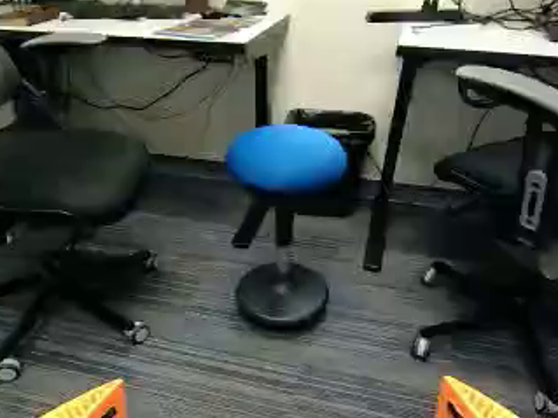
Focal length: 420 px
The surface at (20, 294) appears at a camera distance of five feet.
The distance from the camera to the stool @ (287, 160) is three feet.
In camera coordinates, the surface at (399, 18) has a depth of five feet.
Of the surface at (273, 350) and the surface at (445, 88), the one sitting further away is the surface at (445, 88).
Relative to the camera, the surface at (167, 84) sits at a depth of seven feet.
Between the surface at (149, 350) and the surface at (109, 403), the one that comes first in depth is the surface at (109, 403).
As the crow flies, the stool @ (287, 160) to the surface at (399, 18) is three feet.
